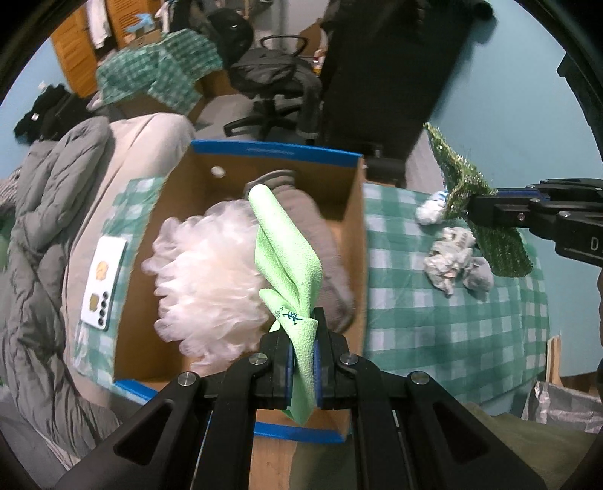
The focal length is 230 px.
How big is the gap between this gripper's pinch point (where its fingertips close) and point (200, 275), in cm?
10.3

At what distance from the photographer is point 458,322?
290 mm

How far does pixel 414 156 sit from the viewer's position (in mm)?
1030

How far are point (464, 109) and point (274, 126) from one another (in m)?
1.088

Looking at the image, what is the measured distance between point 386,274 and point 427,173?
0.878m

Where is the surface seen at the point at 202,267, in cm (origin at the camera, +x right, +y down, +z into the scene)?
(-8.4, 1.2, 18.7)

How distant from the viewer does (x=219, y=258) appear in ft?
0.624

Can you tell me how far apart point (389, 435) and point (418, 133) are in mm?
1235

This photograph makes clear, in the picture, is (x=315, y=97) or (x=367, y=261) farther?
(x=315, y=97)

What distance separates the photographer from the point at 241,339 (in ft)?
0.661

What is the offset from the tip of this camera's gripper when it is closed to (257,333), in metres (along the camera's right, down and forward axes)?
(-0.041, 0.043, 0.084)

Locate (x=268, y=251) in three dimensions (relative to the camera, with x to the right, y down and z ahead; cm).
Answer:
(-1.8, -0.1, 12.7)

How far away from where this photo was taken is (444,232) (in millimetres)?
320

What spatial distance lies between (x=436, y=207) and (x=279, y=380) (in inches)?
14.14

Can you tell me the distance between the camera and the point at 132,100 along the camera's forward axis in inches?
39.95

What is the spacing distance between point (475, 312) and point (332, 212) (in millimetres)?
295

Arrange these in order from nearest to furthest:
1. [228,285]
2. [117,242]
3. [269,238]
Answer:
[269,238]
[228,285]
[117,242]

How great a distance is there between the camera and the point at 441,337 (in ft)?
0.923

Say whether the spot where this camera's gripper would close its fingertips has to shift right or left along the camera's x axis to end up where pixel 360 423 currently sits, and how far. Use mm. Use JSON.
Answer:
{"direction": "right", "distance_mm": 17}

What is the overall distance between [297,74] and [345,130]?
0.377m

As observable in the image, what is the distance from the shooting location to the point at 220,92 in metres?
1.527

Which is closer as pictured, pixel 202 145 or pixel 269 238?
pixel 269 238

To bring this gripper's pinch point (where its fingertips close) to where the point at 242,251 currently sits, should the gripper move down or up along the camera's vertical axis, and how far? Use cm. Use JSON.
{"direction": "up", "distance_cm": 3.6}

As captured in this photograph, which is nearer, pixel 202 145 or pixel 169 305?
pixel 169 305

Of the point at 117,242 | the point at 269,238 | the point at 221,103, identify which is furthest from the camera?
the point at 221,103

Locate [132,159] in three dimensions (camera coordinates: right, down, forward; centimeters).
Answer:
(-67.4, -37.7, 68.8)

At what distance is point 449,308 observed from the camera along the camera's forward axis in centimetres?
29.9
